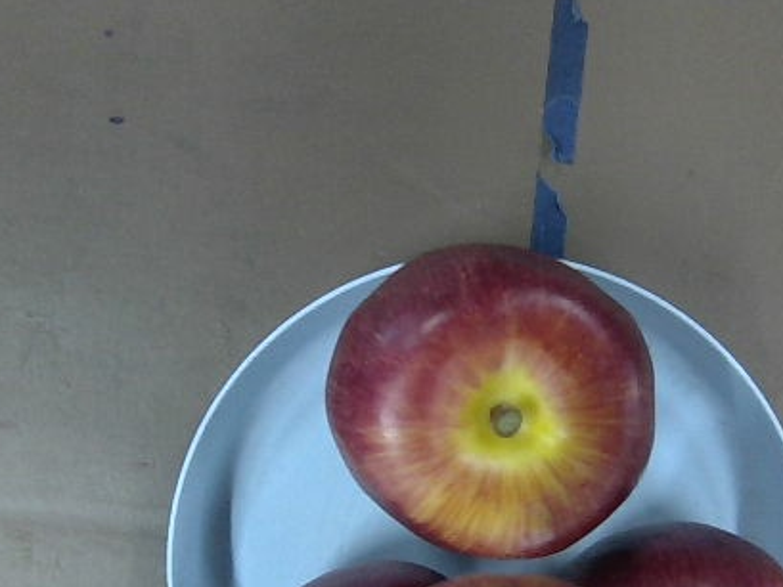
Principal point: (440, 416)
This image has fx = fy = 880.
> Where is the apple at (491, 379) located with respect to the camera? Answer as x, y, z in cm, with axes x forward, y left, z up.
(19.0, -1.1, 0.8)
